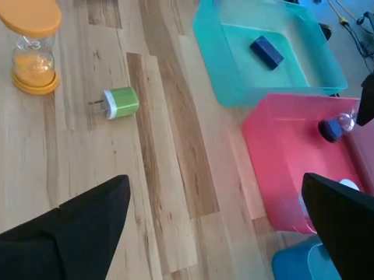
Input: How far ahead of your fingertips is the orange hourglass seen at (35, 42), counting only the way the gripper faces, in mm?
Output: 132 mm
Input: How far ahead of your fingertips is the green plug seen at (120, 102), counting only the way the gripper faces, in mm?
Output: 183 mm
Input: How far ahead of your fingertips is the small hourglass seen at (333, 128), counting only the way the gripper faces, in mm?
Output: 327 mm
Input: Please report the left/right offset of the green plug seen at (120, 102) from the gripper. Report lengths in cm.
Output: 9.8 cm to the left
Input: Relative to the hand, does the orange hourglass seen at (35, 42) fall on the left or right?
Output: Left
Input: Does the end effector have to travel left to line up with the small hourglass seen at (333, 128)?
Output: No
